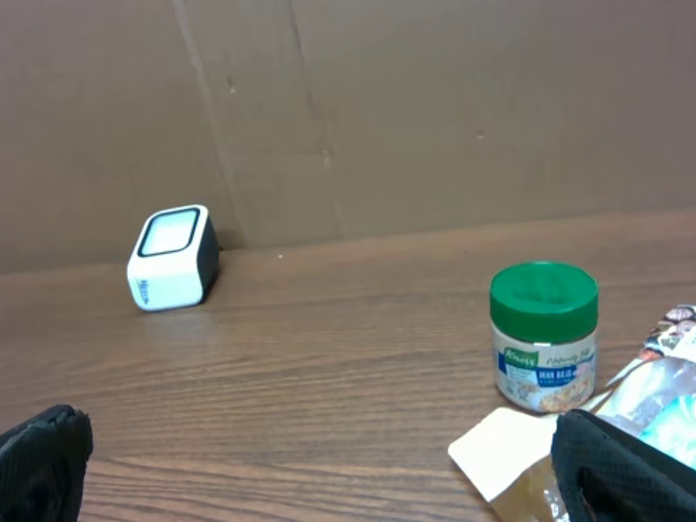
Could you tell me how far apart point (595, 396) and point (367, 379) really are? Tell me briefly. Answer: They're about 16 cm apart.
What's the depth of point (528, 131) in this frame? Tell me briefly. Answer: About 55 cm.
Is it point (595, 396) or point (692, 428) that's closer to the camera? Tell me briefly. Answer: Point (692, 428) is closer.
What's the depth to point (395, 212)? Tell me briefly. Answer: About 62 cm from the camera.
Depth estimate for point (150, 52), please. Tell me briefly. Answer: About 59 cm from the camera.
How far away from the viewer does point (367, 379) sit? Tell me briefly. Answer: Maybe 38 cm.
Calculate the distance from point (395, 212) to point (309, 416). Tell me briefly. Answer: My estimate is 34 cm.
